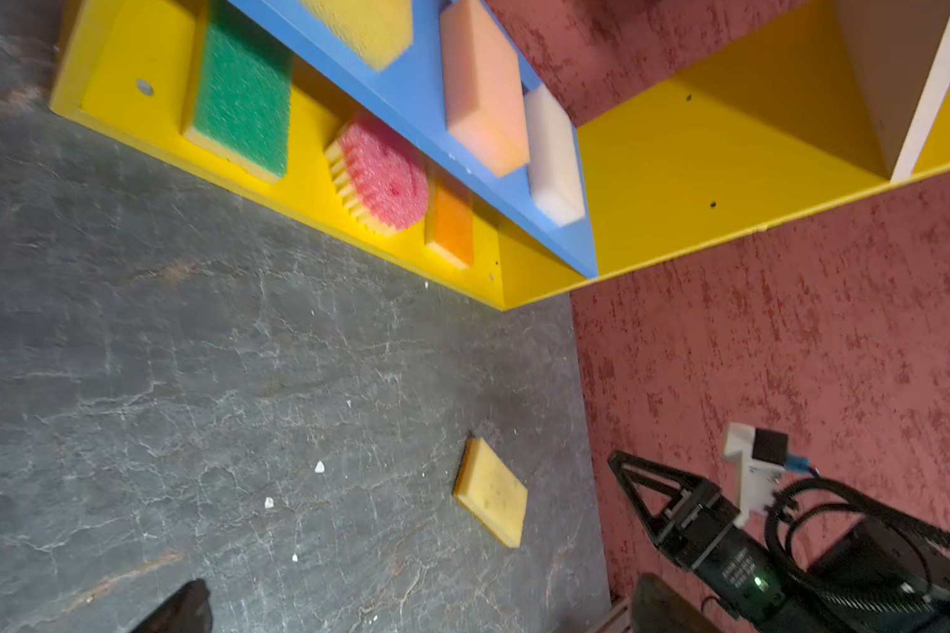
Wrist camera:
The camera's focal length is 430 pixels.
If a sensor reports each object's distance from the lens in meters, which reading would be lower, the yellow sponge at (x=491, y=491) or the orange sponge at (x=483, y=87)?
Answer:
the orange sponge
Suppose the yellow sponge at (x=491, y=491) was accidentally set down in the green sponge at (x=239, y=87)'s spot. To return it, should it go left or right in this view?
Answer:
right
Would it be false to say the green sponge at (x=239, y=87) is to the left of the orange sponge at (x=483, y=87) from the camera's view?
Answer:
no
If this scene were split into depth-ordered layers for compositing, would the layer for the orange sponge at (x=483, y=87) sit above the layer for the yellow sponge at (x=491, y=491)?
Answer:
yes
